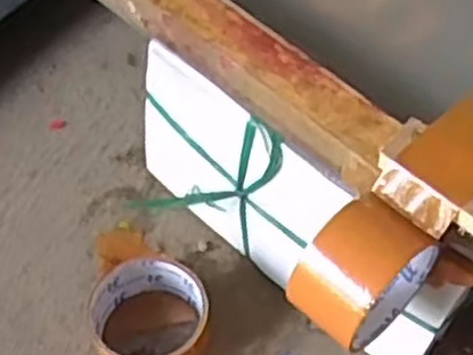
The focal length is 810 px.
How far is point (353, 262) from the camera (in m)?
0.45
